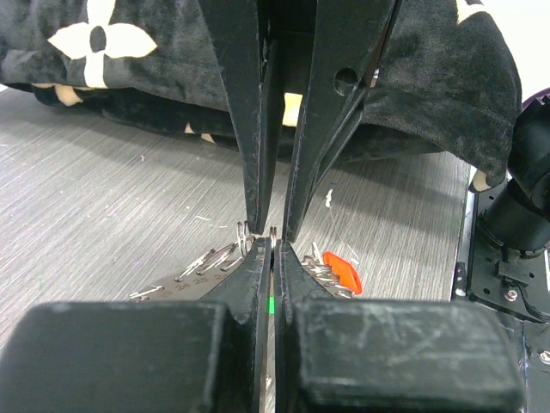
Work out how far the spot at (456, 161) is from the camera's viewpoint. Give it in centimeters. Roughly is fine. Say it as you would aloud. Forty-seven centimetres
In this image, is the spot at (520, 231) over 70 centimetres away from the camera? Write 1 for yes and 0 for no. 0
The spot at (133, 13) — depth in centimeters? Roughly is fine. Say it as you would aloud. Thirty-six centimetres
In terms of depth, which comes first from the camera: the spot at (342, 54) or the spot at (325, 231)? The spot at (342, 54)
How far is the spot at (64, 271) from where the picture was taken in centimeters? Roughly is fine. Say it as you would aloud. Thirty-two centimetres
